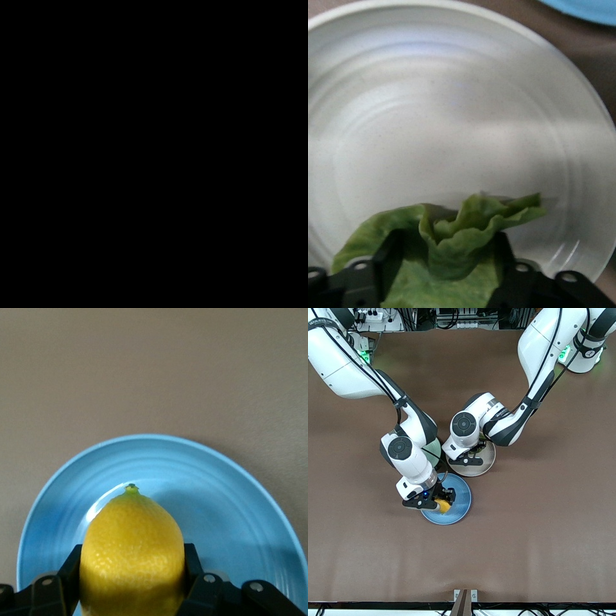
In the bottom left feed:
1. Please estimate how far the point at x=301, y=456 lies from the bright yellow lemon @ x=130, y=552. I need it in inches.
4.9
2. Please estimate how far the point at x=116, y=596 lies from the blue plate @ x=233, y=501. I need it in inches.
3.5
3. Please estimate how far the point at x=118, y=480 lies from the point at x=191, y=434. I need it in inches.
2.5
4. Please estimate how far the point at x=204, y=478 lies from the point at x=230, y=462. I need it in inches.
0.8
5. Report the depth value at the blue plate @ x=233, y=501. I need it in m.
0.156
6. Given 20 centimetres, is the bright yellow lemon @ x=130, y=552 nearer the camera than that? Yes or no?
Yes
